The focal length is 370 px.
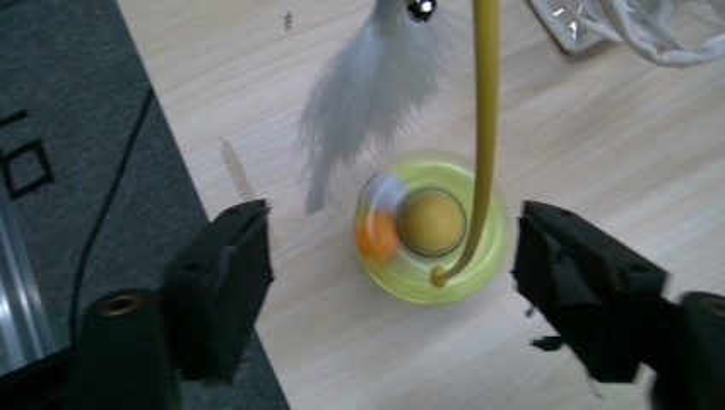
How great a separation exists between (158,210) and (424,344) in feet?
2.740

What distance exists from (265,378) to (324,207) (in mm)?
730

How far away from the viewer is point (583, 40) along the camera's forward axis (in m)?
0.273

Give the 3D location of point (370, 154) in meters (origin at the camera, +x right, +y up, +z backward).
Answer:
(0.005, 0.036, -0.266)

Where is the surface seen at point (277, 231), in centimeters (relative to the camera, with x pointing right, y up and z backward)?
(-5.8, -1.8, -25.6)

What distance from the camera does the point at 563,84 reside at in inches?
10.79

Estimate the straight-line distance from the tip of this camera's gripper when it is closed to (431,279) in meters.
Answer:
0.082

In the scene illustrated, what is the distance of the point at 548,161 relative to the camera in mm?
265

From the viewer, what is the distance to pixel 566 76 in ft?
0.903

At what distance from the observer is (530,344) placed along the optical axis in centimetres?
24.5

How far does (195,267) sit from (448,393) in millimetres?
221

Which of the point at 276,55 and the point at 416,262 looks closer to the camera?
the point at 416,262

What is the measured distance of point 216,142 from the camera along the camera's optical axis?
266 mm

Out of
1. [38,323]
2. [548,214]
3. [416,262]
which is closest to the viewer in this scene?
[548,214]

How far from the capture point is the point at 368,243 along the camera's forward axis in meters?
0.203

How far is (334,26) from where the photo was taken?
280 millimetres

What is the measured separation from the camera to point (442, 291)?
20.3cm

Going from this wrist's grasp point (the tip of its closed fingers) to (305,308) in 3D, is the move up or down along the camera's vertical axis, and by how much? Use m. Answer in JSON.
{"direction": "down", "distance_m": 0.062}

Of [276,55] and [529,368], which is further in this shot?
[276,55]

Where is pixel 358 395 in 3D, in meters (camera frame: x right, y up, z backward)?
(-0.003, -0.124, -0.240)

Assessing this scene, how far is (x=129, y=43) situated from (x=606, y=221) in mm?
1129

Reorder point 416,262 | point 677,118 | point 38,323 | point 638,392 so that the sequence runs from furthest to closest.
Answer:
1. point 38,323
2. point 677,118
3. point 638,392
4. point 416,262

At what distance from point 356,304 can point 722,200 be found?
10.56 inches

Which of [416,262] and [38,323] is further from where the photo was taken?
[38,323]

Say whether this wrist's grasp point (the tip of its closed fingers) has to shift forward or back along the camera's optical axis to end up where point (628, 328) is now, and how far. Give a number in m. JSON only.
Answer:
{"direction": "back", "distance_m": 0.045}

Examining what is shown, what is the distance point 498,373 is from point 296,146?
0.206m

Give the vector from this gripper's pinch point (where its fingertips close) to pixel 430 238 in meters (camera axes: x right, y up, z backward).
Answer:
(0.026, -0.010, -0.082)
